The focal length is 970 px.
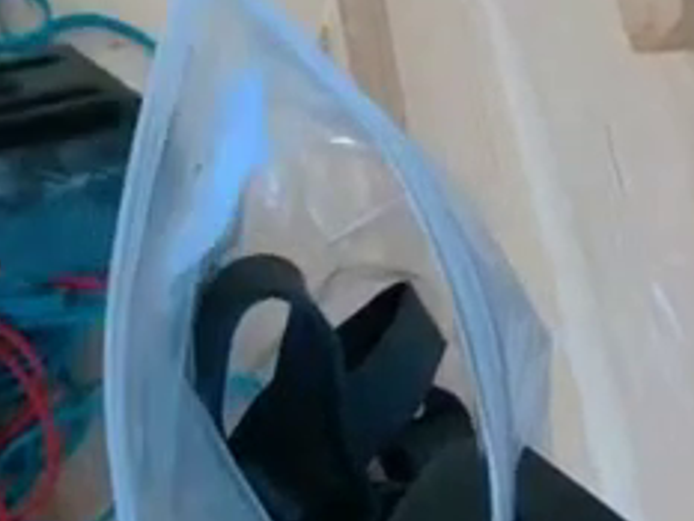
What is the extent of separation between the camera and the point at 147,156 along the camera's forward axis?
143 mm

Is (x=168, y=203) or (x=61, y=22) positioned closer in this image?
(x=168, y=203)

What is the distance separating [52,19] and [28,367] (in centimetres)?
10.3

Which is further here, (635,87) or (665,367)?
(635,87)

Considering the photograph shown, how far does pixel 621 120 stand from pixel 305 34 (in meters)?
0.096

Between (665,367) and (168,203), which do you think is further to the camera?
(665,367)

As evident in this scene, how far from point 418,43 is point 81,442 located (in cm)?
14.8

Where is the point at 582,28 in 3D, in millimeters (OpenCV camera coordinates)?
(72, -71, 298)

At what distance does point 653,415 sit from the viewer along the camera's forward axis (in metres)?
0.253

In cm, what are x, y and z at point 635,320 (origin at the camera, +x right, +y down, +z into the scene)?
(8.0, 1.7, 26.3)

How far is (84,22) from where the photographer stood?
27.6 cm

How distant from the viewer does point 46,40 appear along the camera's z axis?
0.895 feet

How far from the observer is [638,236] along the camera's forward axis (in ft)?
0.896

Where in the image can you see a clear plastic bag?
[272, 314]

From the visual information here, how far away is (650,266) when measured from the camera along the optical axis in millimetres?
270

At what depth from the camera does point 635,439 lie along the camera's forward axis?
0.820 ft

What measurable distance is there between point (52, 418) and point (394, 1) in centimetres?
15.6

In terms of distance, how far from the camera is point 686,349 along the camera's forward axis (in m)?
0.261
